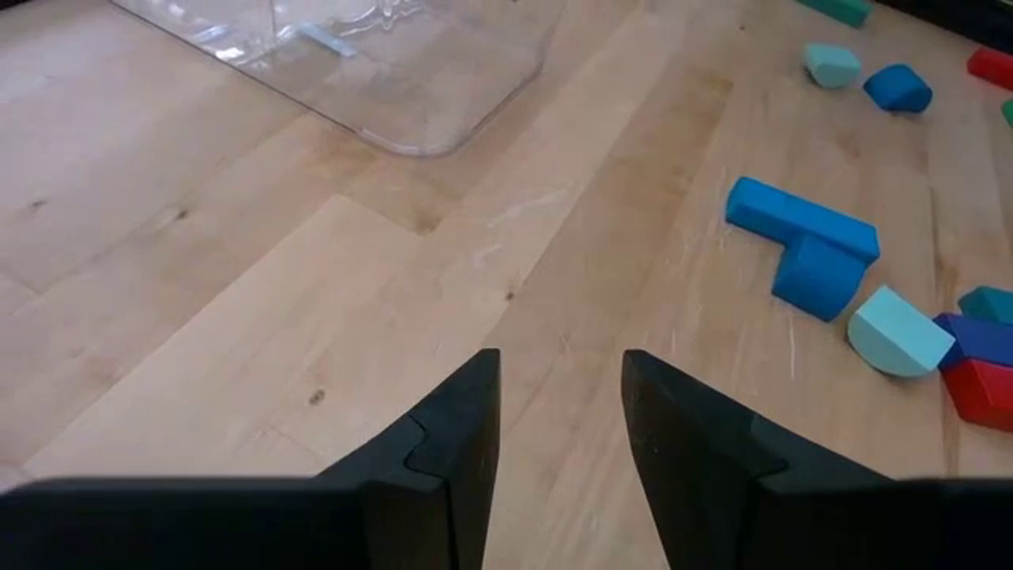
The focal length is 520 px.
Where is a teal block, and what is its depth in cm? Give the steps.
Position in the image: (902, 342)
Edge pixels: (875, 366), (918, 311)
Apparent size = √((918 - 875)² + (366 - 311)²) = 70 px
Physical size ≈ 3.2 cm
Distance = focal length × physical size / apparent size = 520 × 3.2 / 70 = 23.8 cm
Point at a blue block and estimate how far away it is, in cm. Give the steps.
Position in the image: (765, 211)
Edge pixels: (728, 196), (879, 254)
Apparent size = √((879 - 728)² + (254 - 196)²) = 162 px
Physical size ≈ 7.8 cm
Distance = focal length × physical size / apparent size = 520 × 7.8 / 162 = 25.0 cm
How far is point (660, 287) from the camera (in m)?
0.234
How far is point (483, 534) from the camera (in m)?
0.088
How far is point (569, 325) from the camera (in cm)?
21.2
